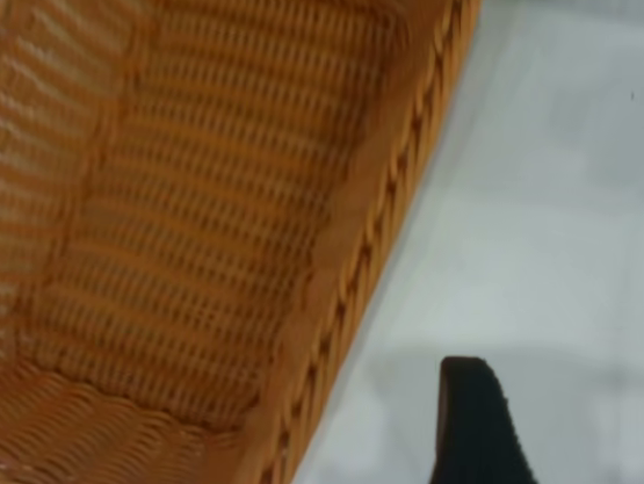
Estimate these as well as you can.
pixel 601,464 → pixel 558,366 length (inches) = 2
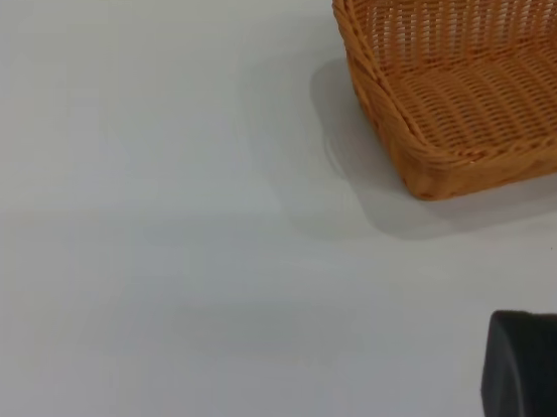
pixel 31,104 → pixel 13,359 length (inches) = 9
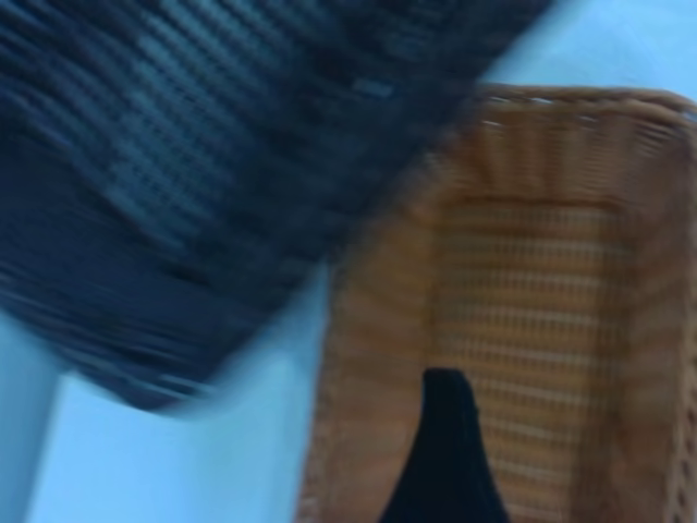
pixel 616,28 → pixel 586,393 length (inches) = 9
